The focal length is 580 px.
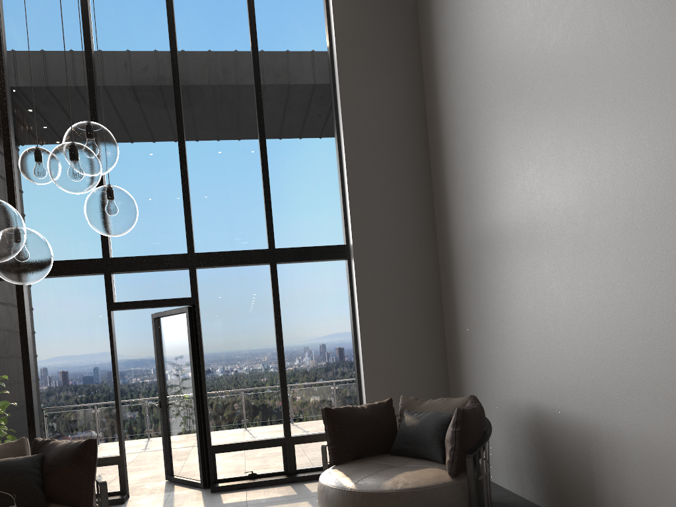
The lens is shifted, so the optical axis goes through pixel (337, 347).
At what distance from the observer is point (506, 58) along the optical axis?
453 centimetres

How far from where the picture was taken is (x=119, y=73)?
20.1 feet

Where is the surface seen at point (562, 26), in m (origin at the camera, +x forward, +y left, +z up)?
(3.77, -1.46, 2.10)

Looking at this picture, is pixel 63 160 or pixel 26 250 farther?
pixel 26 250

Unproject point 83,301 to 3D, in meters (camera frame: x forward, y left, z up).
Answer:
(6.03, 2.66, 0.48)

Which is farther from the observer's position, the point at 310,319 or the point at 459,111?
the point at 310,319

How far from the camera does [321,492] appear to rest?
4491 mm

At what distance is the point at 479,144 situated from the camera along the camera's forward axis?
16.8ft

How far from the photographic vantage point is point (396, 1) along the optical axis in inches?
250

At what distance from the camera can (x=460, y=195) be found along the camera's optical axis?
5.65 meters

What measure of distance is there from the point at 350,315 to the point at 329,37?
3078 mm

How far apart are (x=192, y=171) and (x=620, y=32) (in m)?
4.35

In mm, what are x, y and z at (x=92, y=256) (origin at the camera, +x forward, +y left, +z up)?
(6053, 2569, 954)

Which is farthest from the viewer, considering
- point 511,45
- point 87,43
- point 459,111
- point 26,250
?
point 87,43

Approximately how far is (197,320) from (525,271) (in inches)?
133

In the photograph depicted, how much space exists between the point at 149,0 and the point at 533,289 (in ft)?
16.7

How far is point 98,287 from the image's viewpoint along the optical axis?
6058 mm

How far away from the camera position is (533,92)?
4.18m

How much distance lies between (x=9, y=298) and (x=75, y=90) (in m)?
2.28

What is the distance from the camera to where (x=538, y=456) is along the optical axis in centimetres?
457

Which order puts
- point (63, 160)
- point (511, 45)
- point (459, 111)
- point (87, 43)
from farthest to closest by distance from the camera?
1. point (87, 43)
2. point (459, 111)
3. point (511, 45)
4. point (63, 160)

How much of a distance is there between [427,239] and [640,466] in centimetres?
363
